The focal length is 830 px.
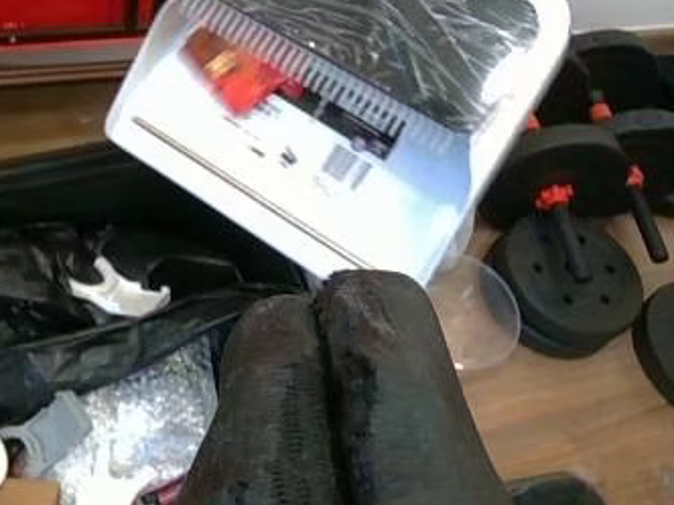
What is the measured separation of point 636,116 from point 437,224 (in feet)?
2.000

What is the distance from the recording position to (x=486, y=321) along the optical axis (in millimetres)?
1067

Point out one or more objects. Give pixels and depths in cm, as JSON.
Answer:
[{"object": "dustpan", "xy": [329, 114], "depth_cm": 62.5}]

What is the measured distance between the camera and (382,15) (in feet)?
1.752

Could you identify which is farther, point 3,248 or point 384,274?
point 3,248

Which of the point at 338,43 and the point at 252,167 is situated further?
the point at 252,167

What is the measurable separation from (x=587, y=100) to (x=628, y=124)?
11.6cm

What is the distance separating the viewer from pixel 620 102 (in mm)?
1242

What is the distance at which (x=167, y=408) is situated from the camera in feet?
2.496

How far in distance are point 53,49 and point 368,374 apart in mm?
921

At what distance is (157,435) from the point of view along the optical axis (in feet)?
2.466

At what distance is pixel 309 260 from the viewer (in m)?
0.617

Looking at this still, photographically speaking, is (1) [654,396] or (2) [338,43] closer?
(2) [338,43]

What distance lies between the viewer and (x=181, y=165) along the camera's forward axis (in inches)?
24.64

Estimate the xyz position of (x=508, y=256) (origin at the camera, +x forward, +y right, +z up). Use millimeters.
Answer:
(1086, 221, -4)

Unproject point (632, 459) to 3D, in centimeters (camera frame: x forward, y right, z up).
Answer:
(105.2, 35.9, -25.0)

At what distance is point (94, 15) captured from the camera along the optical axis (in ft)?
2.908
